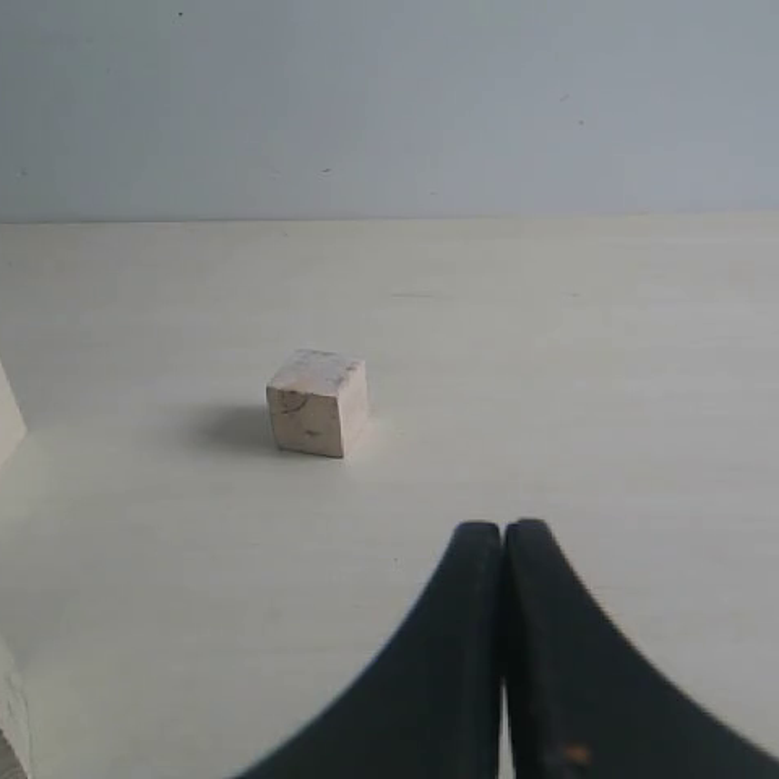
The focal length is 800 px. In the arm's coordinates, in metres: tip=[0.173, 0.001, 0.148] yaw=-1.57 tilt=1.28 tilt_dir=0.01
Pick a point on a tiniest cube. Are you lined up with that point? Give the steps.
Tiniest cube: pixel (315, 403)
Spot straight below the gripper: below the picture
Error right in the picture ≈ -0.088 m
Error up in the picture ≈ 0.231 m
Picture right, in the arm's axes = (cos(yaw), sin(yaw)) = (cos(-1.57), sin(-1.57)) = (0.001, -1.000)
Picture up, in the arm's axes = (-sin(yaw), cos(yaw)) = (1.000, 0.001)
Move = error right · picture right + error up · picture up = -0.088 · (0.001, -1.000) + 0.231 · (1.000, 0.001) = (0.231, 0.088) m
Goal = tip + move = (0.173, 0.001) + (0.231, 0.088) = (0.404, 0.089) m
Length of the move = √(0.231² + 0.088²) = 0.247 m
Lined up (within 0.02 m)? 0.247 ≥ 0.02, so no
